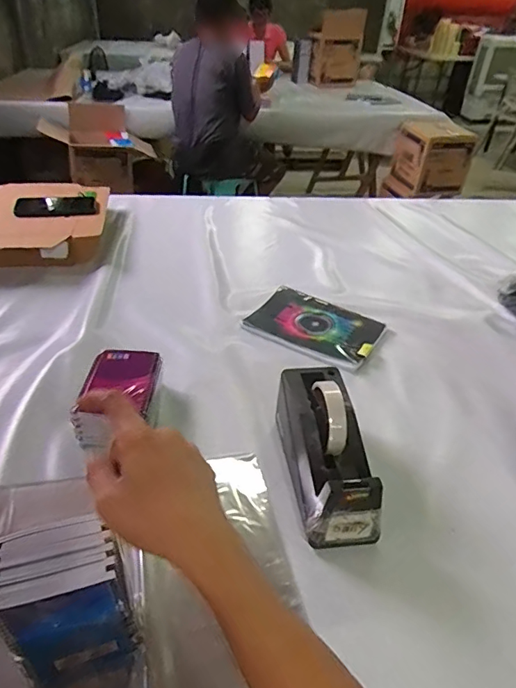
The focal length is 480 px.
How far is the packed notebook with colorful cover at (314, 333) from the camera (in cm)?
85.5
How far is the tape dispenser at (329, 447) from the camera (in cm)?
56.2
